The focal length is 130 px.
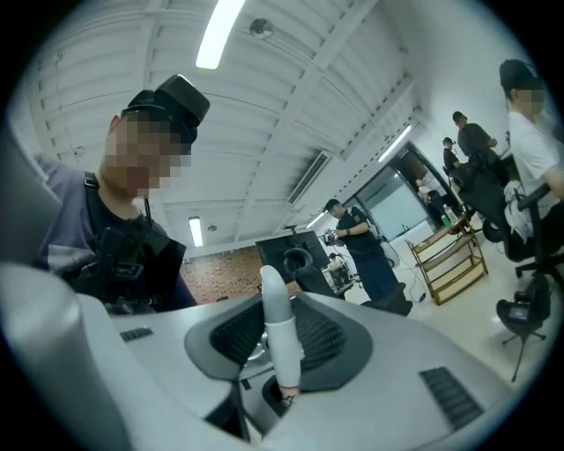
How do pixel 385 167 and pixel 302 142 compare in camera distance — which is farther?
pixel 385 167

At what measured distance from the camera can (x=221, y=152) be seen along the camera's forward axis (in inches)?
69.01

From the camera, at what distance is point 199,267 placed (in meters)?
3.25

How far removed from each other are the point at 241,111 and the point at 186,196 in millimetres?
1720

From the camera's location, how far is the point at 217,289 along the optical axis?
10.273 feet

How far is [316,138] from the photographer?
2183 mm

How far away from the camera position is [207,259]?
11.453 feet

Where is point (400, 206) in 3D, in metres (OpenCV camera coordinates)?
(3.682, -0.502, 3.243)

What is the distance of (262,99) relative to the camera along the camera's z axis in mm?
1312

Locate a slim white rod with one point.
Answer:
(276, 321)

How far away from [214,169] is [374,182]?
15.202 feet

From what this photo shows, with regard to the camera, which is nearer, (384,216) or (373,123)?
(373,123)

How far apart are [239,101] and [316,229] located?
4873 millimetres

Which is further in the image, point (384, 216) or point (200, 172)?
point (384, 216)

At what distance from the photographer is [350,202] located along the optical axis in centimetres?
468.5

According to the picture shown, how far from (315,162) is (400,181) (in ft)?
10.01

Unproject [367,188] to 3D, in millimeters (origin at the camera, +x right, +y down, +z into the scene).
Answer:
(2999, -1207, 4049)

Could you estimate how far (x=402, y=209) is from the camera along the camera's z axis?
10.505 ft
